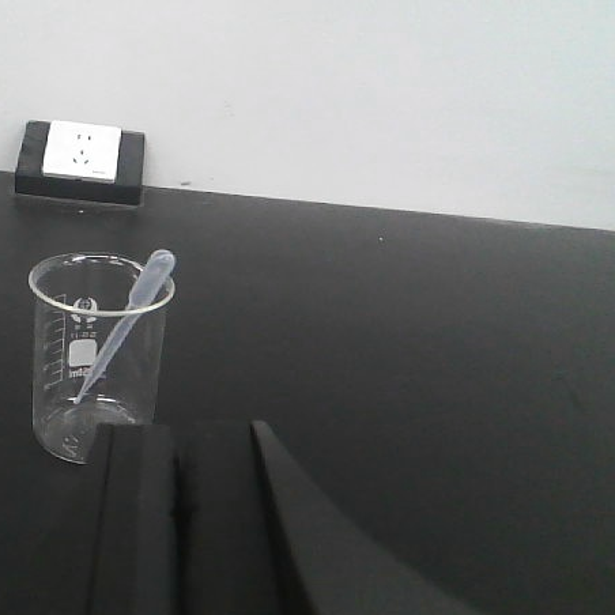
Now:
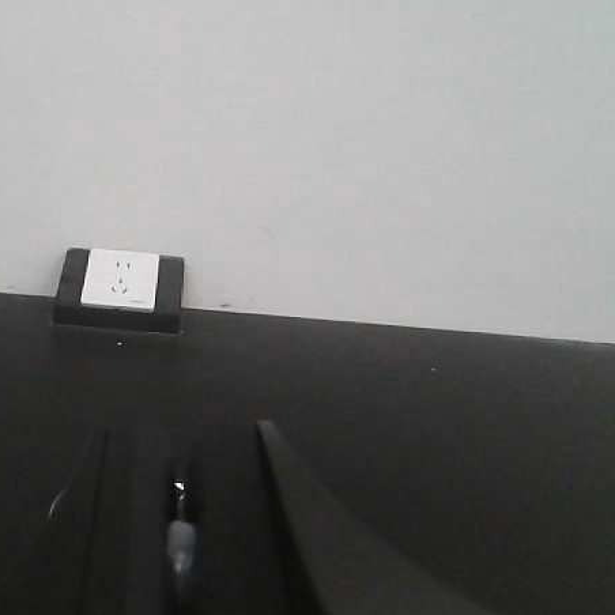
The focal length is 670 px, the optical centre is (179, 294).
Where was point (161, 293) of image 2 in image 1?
[122, 166]
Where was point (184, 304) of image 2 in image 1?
[145, 179]
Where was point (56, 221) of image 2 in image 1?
[15, 91]
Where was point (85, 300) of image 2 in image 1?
[46, 169]
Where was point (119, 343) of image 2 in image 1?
[80, 211]
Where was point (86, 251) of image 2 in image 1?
[46, 123]
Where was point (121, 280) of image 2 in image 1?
[83, 152]
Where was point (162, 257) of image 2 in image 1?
[123, 132]
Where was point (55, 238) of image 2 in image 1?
[14, 110]
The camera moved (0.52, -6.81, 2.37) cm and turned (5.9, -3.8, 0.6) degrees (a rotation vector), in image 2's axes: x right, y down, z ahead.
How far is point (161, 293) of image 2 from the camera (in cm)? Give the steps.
Same point in image 1: (122, 166)
Lens distortion: small
With the camera's turn undone = (122, 166) rotated by (-5.9, 3.8, -0.6) degrees = (166, 237)
Disparity in y = 237 - 293 = -56 px
Pixels from centre = 237 - 294 = -57 px
Depth = (focal length · move down - pixels from centre · move ahead) / disparity = (670 · (-6.81) - (-57) · 2.37) / (-56) = (-4562.7 - (-135.09)) / (-56) = -4427.61 / (-56) = 79.1 cm
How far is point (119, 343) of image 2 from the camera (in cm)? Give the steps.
Same point in image 1: (80, 211)
Lens distortion: small
With the camera's turn undone = (80, 211) rotated by (-5.9, 3.8, -0.6) degrees = (125, 282)
Disparity in y = 282 - 343 = -61 px
Pixels from centre = 282 - 294 = -12 px
Depth = (focal length · move down - pixels from centre · move ahead) / disparity = (670 · (-6.81) - (-12) · 2.37) / (-61) = (-4562.7 - (-28.44)) / (-61) = -4534.26 / (-61) = 74.3 cm
